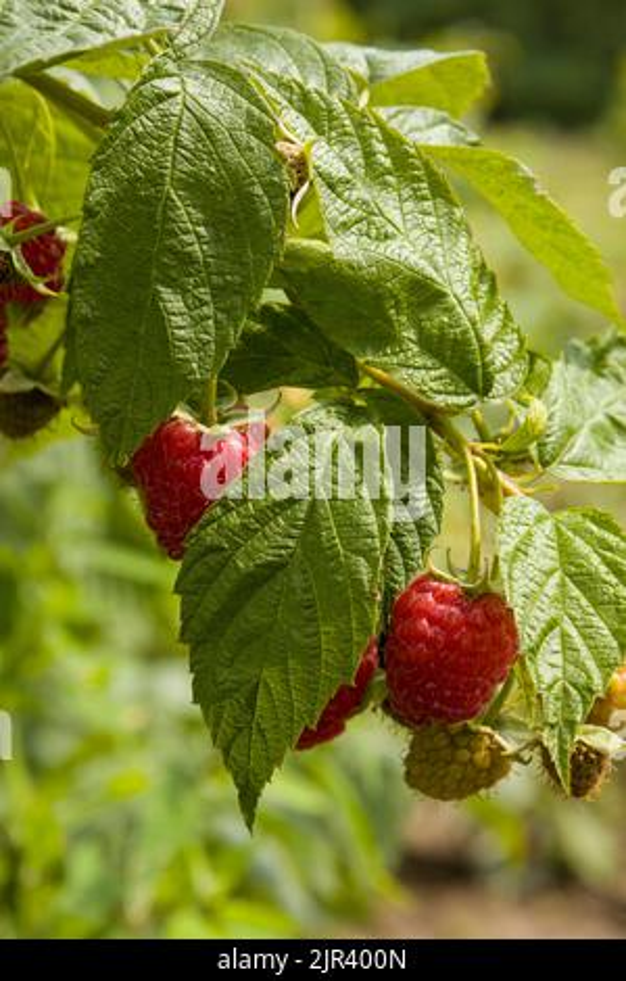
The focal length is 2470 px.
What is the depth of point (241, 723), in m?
0.353
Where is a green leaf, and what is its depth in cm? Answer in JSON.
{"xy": [282, 604], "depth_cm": 35.4}
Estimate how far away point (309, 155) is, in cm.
35.0
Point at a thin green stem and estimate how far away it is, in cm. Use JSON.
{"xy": [445, 431], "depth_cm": 37.7}
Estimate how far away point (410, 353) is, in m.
0.365
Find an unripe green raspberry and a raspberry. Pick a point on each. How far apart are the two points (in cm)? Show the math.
Unripe green raspberry: pixel (455, 760), depth: about 38.3 cm
Raspberry: pixel (447, 652), depth: about 37.2 cm
Offset across the image: about 1.8 cm
Depth offset = 38.3 - 37.2 = 1.1 cm
Distance = sqrt(offset across the image^2 + depth offset^2) = sqrt(1.8^2 + 1.1^2) = 2.1 cm
